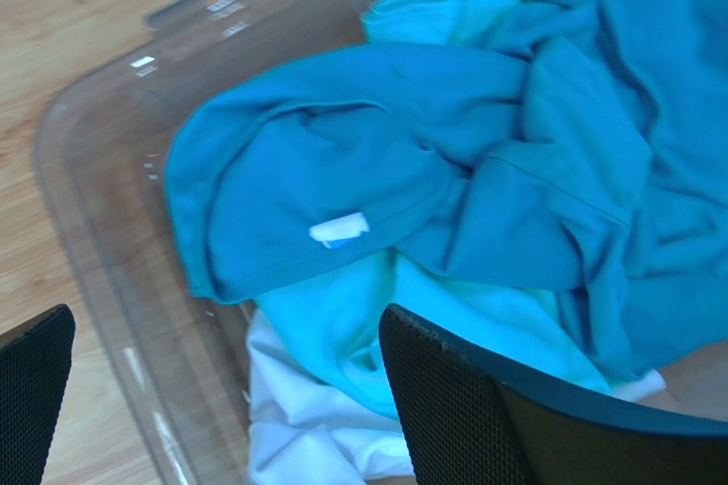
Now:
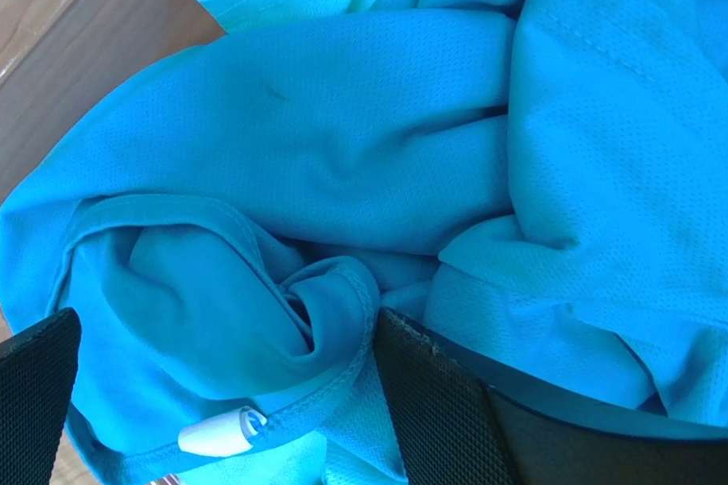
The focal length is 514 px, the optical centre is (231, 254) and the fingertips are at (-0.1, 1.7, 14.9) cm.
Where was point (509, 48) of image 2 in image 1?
[526, 74]
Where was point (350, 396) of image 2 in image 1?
[428, 217]
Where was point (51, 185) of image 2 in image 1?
[253, 91]
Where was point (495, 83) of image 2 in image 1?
[517, 88]
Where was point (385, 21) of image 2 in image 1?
[466, 49]
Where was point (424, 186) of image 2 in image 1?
[476, 125]
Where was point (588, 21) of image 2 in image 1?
[566, 67]
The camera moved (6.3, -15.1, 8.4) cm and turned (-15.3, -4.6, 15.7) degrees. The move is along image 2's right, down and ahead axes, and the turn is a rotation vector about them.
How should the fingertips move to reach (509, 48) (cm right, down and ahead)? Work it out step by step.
In image 1: (526, 74)
Lens distortion: small
With the camera's turn undone = (526, 74) rotated by (15.3, 4.6, -15.7) degrees = (546, -218)
Shift in y = -218 - 48 = -266 px
Pixels from centre = -218 - 254 = -472 px
Depth = (focal length · move down - pixels from centre · move ahead) / shift = (514 · (-15.1) - (-472) · 8.4) / (-266) = (-7761.4 - (-3964.8)) / (-266) = -3796.6 / (-266) = 14.3 cm
Right of the camera = (x - centre x) · depth / focal length = (509 - 231) · 14.3 / 514 = 7.7 cm
Down from the camera = (y - centre y) · depth / focal length = (48 - 254) · 14.3 / 514 = -5.7 cm
From the fingertips = (right, down, depth) - fingertips = (7.7, -5.7, 14.3) - (-0.1, 1.7, 14.9) = (7.8, -7.4, -0.6) cm
Between the fingers? no
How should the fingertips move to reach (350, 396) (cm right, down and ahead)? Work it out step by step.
In image 1: (428, 217)
Lens distortion: small
With the camera's turn undone = (428, 217) rotated by (15.3, 4.6, -15.7) degrees = (454, 5)
Shift in y = 5 - 396 = -391 px
Pixels from centre = 5 - 254 = -249 px
Depth = (focal length · move down - pixels from centre · move ahead) / shift = (514 · (-15.1) - (-249) · 8.4) / (-391) = (-7761.4 - (-2091.6)) / (-391) = -5669.8 / (-391) = 14.5 cm
Right of the camera = (x - centre x) · depth / focal length = (350 - 231) · 14.5 / 514 = 3.4 cm
Down from the camera = (y - centre y) · depth / focal length = (396 - 254) · 14.5 / 514 = 4.0 cm
From the fingertips = (right, down, depth) - fingertips = (3.4, 4.0, 14.5) - (-0.1, 1.7, 14.9) = (3.5, 2.3, -0.4) cm
Between the fingers? maybe
